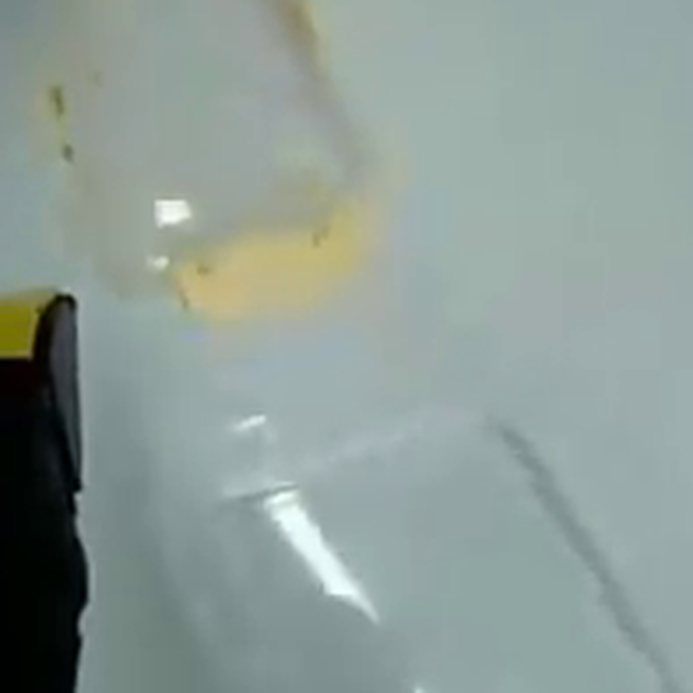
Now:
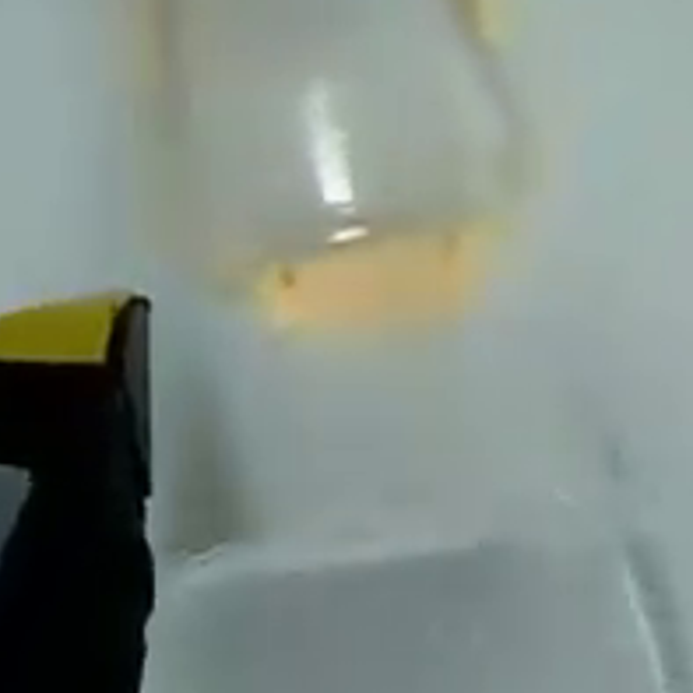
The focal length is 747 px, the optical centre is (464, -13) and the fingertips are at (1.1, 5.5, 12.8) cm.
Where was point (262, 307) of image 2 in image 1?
[175, 297]
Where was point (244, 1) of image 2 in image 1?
[122, 71]
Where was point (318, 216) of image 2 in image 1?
[207, 223]
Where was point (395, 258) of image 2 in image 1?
[277, 251]
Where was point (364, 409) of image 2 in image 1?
[271, 365]
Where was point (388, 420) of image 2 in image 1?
[292, 371]
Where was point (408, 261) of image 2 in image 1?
[288, 252]
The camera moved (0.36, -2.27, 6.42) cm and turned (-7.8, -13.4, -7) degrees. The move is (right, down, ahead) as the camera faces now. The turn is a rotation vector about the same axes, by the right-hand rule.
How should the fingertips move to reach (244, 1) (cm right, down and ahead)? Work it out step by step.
Same point in image 1: (122, 71)
Lens distortion: too large to triangulate
Estimated depth ≈ 24.3 cm
Right of the camera ≈ -7.4 cm
Down from the camera ≈ 0.5 cm
Offset = (right, down, depth) - fingertips = (-7.4, 0.5, 24.3) - (1.1, 5.5, 12.8) = (-8.5, -5.0, 11.5) cm
If I closed now, would that point be between the fingertips? no
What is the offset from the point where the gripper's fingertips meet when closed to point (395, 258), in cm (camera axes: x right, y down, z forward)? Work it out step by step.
Same point in image 1: (277, 251)
Lens distortion: noticeable, but triangulation still works here
With the camera's turn undone = (277, 251) rotated by (7.8, 13.4, 7) degrees = (436, 122)
Shift in y = 122 - 258 = -136 px
Pixels from centre = 122 - (-13) = 135 px
Depth = (focal length · move down - pixels from centre · move ahead) / shift = (747 · (-2.27) - 135 · 6.42) / (-136) = (-1695.69 - 866.7) / (-136) = -2562.39 / (-136) = 18.8 cm
Right of the camera ≈ -1.8 cm
Down from the camera ≈ 7.2 cm
Offset = (right, down, depth) - fingertips = (-1.8, 7.2, 18.8) - (1.1, 5.5, 12.8) = (-2.9, 1.7, 6.0) cm
If I closed now, would that point be between the fingertips? no
